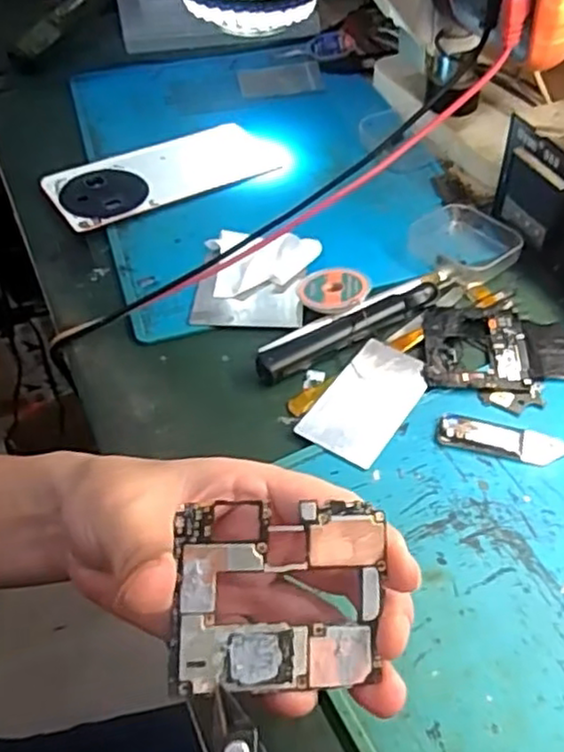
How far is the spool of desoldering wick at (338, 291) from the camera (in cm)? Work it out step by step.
Endpoints: (299, 301), (369, 281)
Actual size ≈ 4.5 cm
Size in the image = √((369 − 299)² + (301 − 281)²) = 73 px
Focal length ≈ 680 px
Distance = focal length × actual size ÷ size in the image = 680 × 4.5 ÷ 73 = 41.9 cm
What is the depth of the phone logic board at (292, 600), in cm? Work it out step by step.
Endpoints: (173, 600), (383, 598)
Actual size ≈ 6.6 cm
Size in the image = √((383 − 173)² + (600 − 598)²) = 210 px
Distance = focal length × actual size ÷ size in the image = 680 × 6.6 ÷ 210 = 21.4 cm
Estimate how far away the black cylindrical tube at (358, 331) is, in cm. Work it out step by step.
Endpoints: (255, 369), (443, 288)
Actual size ≈ 12.1 cm
Size in the image = √((443 − 255)² + (369 − 288)²) = 205 px
Distance = focal length × actual size ÷ size in the image = 680 × 12.1 ÷ 205 = 40.1 cm
